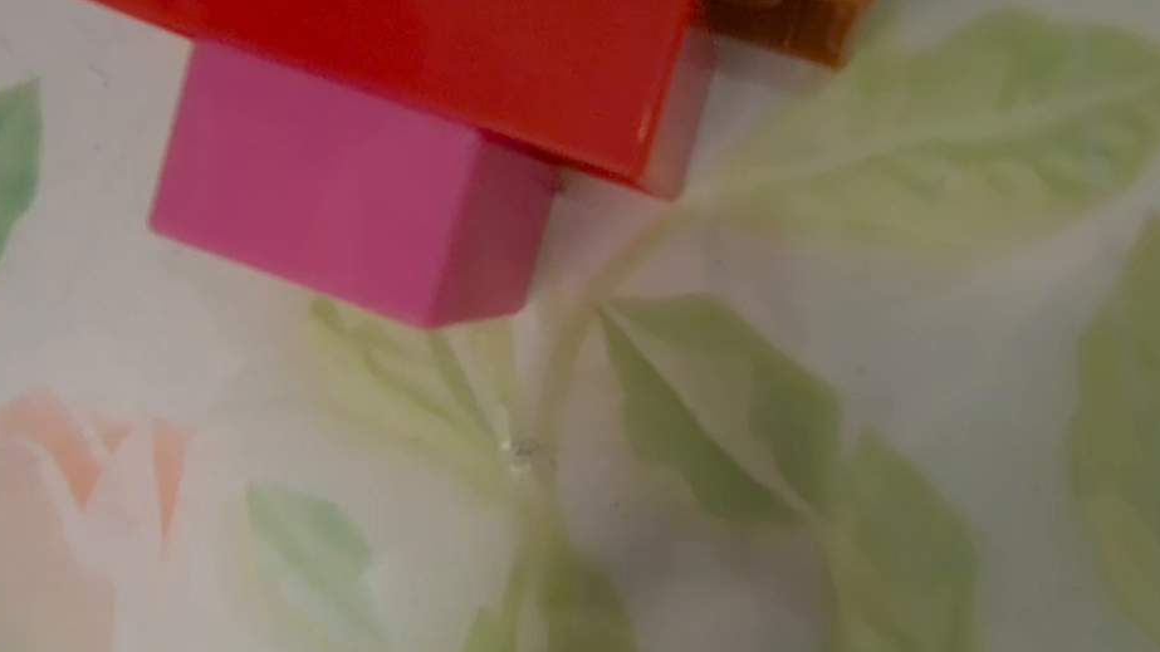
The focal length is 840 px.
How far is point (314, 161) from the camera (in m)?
0.086
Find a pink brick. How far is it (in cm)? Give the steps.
Location: (326, 184)
Edge pixels: (319, 291), (385, 100)
Size in pixels = √((385 − 319)² + (291 − 100)²) = 202 px
Physical size ≈ 2.0 cm
Distance = focal length × physical size / size in pixels = 840 × 2.0 / 202 = 8.3 cm
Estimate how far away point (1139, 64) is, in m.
0.105
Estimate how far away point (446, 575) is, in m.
0.117
